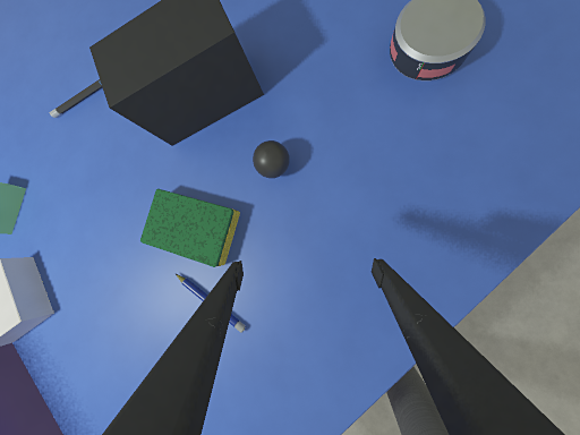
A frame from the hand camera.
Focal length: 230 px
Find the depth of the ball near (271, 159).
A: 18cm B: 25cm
B
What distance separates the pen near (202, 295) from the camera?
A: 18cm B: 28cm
B
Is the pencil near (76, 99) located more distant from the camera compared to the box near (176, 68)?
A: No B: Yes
B
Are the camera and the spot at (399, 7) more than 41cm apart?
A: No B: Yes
A
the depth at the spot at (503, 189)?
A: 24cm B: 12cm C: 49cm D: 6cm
A
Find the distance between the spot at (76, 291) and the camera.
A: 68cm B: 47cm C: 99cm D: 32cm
D
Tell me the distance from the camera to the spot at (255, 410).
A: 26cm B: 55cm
A
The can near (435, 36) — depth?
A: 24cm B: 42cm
A
